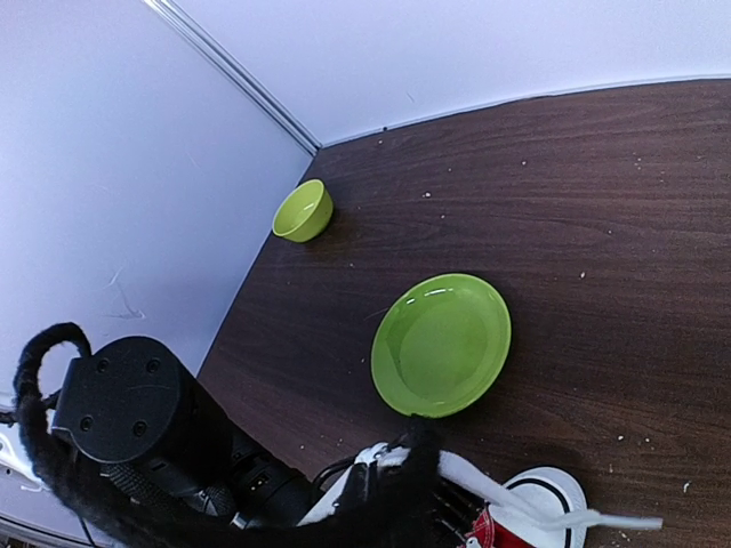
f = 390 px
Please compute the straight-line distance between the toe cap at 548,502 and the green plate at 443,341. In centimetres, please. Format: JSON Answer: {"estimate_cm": 19.2}
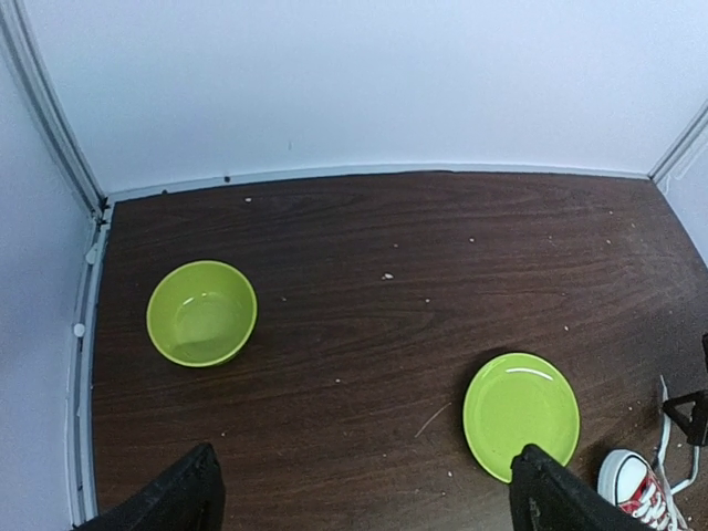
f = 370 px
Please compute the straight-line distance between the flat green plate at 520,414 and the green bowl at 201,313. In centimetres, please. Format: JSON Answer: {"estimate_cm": 36.9}
